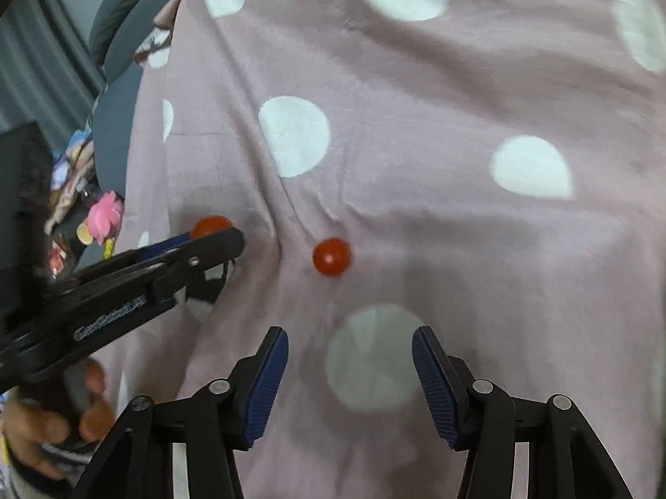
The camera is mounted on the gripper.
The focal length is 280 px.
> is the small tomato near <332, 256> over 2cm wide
yes
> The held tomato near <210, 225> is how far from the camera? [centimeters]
16.0cm
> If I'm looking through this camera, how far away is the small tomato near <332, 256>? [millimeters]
209mm
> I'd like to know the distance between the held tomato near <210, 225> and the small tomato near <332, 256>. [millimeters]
91mm
